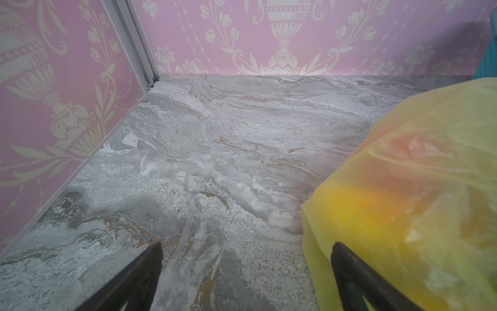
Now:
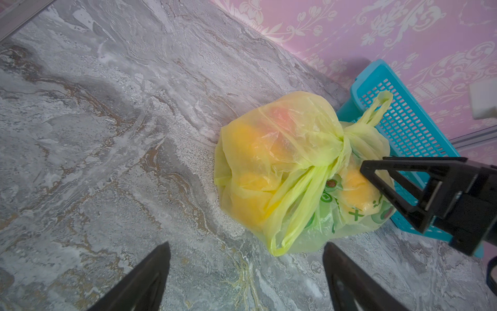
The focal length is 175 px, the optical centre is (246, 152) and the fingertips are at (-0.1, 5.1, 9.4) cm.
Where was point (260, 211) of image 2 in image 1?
out of view
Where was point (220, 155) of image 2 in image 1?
[317, 256]
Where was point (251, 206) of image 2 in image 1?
out of view
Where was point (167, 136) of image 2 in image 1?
[225, 247]
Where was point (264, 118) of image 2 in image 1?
[395, 165]
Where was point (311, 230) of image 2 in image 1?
out of view
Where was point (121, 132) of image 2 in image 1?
[163, 264]
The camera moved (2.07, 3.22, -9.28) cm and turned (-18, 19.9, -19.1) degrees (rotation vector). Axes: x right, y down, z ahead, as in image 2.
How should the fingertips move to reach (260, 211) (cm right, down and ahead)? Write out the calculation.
In image 1: out of view, so can't triangulate
Estimated depth: about 18.8 cm
Right of the camera: about 1.5 cm
Down from the camera: about 5.9 cm
From the fingertips = (right, down, depth) - fingertips = (1.5, 5.9, 18.8) - (-0.1, 5.1, 9.4) = (1.6, 0.8, 9.4) cm
Between the fingers? no
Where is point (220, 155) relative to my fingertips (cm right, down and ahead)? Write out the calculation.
In image 1: (317, 256)
Lens distortion: small
Without the rotation = (317, 256) rotated by (18, -19.9, 19.1) degrees = (226, 194)
Disparity in y = 194 - 155 = 39 px
Pixels from centre = 194 - 152 = 42 px
Depth = (focal length * move down - pixels from centre * move ahead) / disparity = (175 * 3.22 - 42 * (-9.28)) / 39 = (563.5 - (-389.76)) / 39 = 953.26 / 39 = 24.4 cm
Right of the camera = (x - centre x) * depth / focal length = (220 - 246) * 24.4 / 175 = -3.6 cm
Down from the camera = (y - centre y) * depth / focal length = (155 - 152) * 24.4 / 175 = 0.4 cm
From the fingertips = (right, down, depth) - fingertips = (-3.6, 0.4, 24.4) - (-0.1, 5.1, 9.4) = (-3.5, -4.7, 15.0) cm
Between the fingers? no
